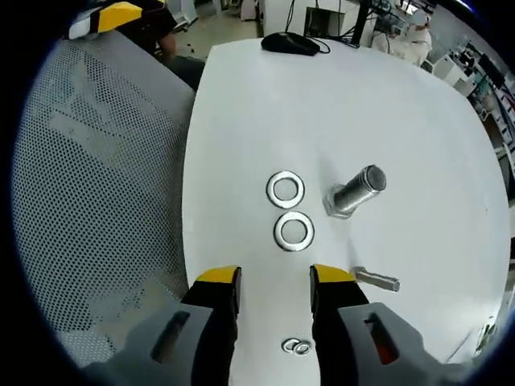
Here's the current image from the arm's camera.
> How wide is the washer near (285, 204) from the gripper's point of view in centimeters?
Roughly 3.6 cm
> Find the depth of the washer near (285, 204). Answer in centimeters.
Roughly 15.4 cm
